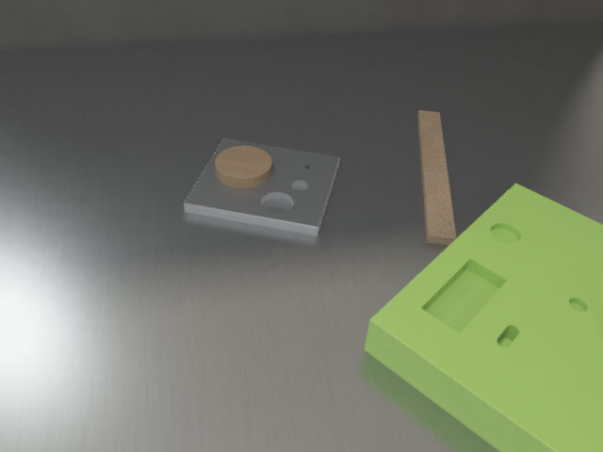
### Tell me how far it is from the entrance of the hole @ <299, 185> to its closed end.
0.3 in

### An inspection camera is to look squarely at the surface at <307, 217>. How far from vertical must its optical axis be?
0°

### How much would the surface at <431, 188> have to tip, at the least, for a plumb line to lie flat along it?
90°

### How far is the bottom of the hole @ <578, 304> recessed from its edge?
0.2 in

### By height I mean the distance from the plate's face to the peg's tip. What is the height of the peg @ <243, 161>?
0.4 in

